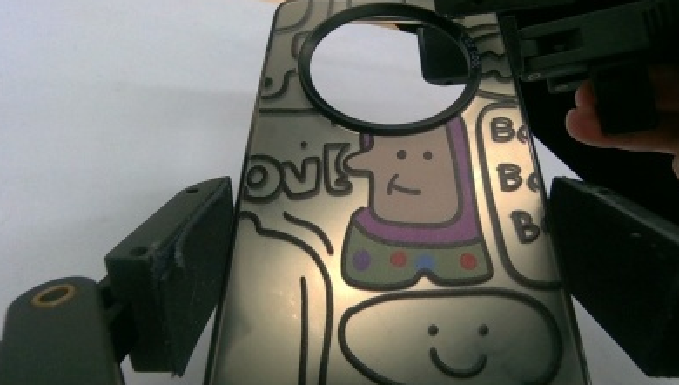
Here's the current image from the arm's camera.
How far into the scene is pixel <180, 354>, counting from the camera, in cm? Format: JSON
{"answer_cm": 7.3}
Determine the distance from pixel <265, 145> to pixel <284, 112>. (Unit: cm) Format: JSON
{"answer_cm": 1.1}
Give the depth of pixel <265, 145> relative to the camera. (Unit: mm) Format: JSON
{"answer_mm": 95}
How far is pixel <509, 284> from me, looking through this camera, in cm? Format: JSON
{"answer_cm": 7.8}
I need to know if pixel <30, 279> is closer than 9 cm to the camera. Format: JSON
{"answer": false}
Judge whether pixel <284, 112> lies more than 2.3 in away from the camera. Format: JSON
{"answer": true}
